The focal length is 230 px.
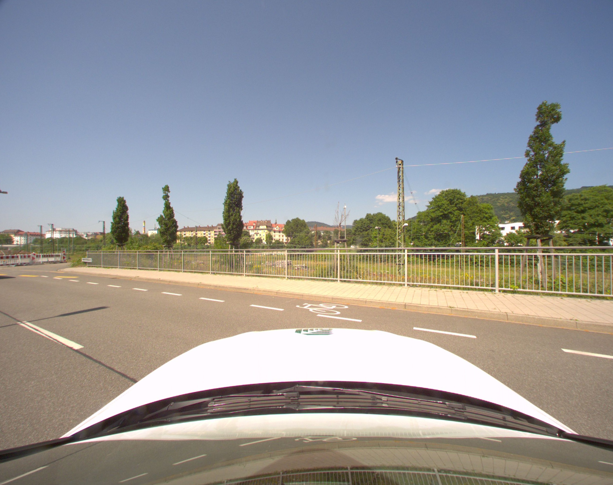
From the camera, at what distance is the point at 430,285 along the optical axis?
27.1ft

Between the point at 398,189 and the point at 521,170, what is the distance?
47.2ft

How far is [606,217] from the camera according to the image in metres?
55.5

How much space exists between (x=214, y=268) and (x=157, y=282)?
2.80 metres

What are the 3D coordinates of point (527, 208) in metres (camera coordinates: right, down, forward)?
(7.22, -1.07, 7.65)

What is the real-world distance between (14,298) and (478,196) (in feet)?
299

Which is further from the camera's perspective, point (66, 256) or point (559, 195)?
point (66, 256)

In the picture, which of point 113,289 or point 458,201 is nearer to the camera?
point 113,289

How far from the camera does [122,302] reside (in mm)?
6742

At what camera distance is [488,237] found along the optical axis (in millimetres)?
69574

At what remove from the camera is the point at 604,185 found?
58.0m

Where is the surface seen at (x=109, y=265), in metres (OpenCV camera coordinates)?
(-15.46, 1.86, 17.62)

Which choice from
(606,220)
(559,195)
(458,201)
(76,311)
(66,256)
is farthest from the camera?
(458,201)

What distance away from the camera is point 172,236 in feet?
58.0

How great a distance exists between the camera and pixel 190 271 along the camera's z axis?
14169 millimetres

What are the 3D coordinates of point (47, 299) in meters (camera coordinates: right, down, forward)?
(-8.22, 1.81, 7.17)

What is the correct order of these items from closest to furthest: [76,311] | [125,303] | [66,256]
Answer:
1. [76,311]
2. [125,303]
3. [66,256]

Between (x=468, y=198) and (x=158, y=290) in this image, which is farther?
(x=468, y=198)

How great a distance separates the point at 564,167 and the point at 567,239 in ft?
307

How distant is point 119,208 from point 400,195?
26.0 meters

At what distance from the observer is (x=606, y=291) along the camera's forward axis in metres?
5.85

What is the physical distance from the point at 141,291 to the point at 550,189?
562 inches

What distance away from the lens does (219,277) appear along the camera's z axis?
11.2m
